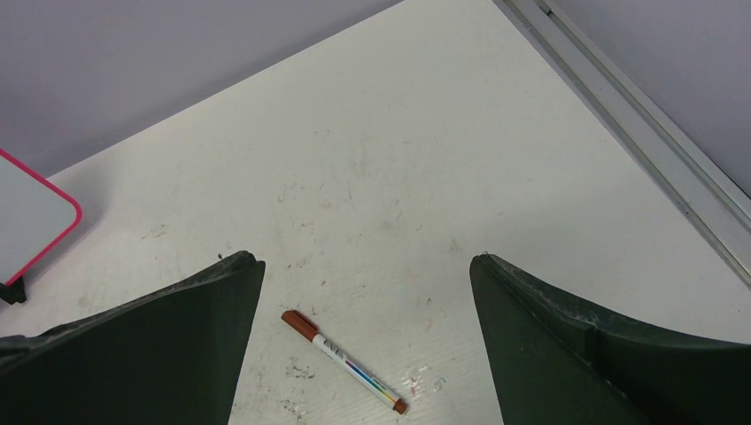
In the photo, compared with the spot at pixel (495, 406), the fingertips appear higher.
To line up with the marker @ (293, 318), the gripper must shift left.
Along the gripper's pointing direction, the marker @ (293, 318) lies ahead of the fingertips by 7.6 cm.
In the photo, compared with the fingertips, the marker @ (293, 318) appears lower.
